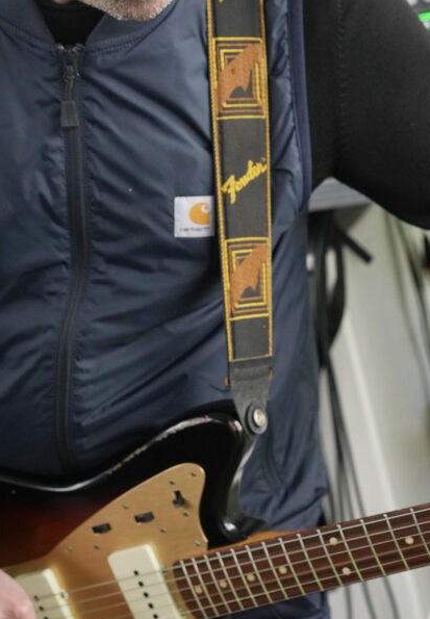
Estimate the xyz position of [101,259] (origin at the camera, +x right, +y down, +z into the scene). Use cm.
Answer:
(-11, -5, 128)

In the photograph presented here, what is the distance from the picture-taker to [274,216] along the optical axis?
1314 mm

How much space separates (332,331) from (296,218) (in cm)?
62

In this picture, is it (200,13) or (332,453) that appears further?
(332,453)

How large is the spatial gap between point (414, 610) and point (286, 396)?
2.73ft

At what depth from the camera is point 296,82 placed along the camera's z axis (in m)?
1.28

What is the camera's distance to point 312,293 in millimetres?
1956

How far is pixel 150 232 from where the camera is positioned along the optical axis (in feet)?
4.19

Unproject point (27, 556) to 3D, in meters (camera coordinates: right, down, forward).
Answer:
(-0.21, 0.28, 1.41)

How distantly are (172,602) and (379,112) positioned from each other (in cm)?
55

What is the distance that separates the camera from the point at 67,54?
125 cm

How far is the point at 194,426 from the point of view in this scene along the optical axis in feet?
4.20

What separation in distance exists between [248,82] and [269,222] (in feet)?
0.47

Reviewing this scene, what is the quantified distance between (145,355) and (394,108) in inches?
14.1

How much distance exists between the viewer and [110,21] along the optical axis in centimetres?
123

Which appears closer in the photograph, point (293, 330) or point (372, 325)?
point (293, 330)

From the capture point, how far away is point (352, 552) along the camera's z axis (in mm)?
1216

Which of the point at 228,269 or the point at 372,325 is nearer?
the point at 228,269

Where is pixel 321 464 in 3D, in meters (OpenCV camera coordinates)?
(0.12, 0.18, 1.47)

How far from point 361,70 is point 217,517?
48cm

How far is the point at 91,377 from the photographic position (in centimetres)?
130
